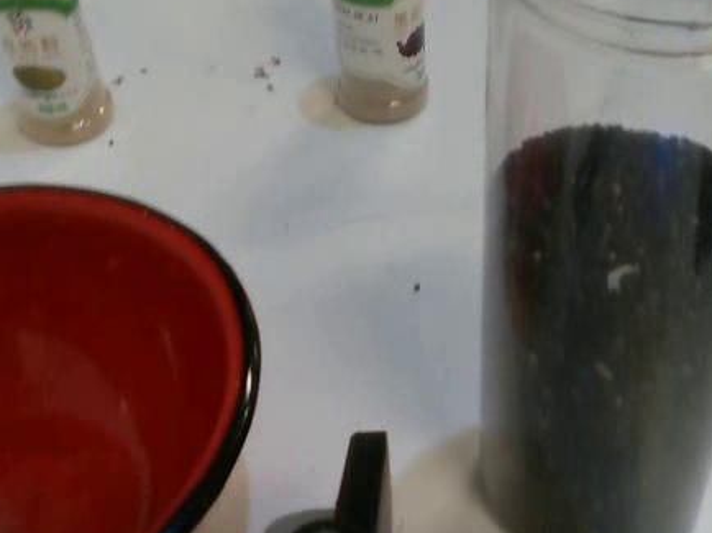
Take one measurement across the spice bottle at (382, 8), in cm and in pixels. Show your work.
Actual span ~ 3.5 cm
Endpoints: (333, 10), (424, 8)
Span in the image = sqrt((424 - 333)**2 + (10 - 8)**2) = 91 px
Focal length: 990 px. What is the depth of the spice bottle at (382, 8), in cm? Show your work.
Distance = focal length * actual span / span in the image = 990 * 3.5 / 91 = 38.1 cm
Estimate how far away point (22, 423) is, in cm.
31.0
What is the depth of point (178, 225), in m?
0.285
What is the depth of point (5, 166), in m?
0.407
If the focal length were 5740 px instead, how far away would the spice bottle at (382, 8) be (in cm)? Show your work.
Distance = focal length * actual span / span in the image = 5740 * 3.5 / 91 = 220.8 cm
